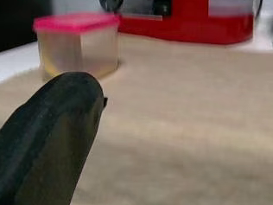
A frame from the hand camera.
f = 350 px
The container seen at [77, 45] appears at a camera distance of 358 millimeters.
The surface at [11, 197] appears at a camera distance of 61 millimeters.
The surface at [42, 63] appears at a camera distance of 388 millimeters.
